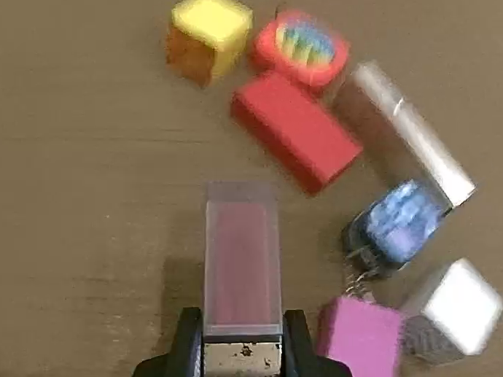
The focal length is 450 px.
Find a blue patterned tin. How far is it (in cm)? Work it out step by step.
Pixel: (397, 221)
Edges: (372, 203), (415, 255)
Size in pixels = √((415 − 372)² + (255 − 203)²) = 67 px
Actual size ≈ 2.9 cm
Depth = focal length × actual size ÷ size in pixels = 450 × 2.9 ÷ 67 = 19.5 cm
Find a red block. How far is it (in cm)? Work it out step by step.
Pixel: (295, 133)
Edges: (250, 81), (339, 175)
Size in pixels = √((339 − 250)² + (175 − 81)²) = 129 px
Actual size ≈ 6.2 cm
Depth = focal length × actual size ÷ size in pixels = 450 × 6.2 ÷ 129 = 21.6 cm
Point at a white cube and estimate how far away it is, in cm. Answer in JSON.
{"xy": [459, 316], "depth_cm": 16.2}
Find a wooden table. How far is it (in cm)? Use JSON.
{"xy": [29, 166], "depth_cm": 18.8}
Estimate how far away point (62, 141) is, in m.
0.197
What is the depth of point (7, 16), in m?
0.225
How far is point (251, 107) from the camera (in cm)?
20.6
